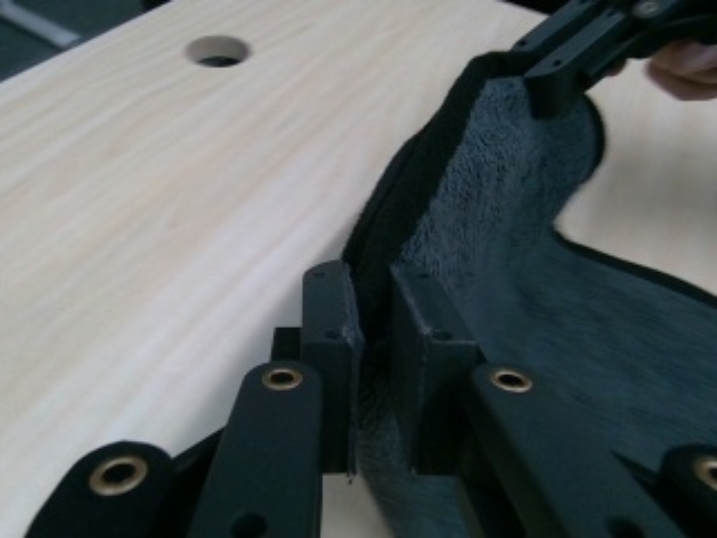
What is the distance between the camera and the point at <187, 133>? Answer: Approx. 12.0 inches.
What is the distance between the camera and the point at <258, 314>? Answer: Approx. 9.0 inches.
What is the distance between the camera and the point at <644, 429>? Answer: Approx. 8.5 inches.
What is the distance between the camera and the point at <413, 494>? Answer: Approx. 7.2 inches.
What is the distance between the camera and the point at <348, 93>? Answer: Approx. 14.0 inches.
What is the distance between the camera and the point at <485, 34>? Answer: Approx. 17.4 inches.
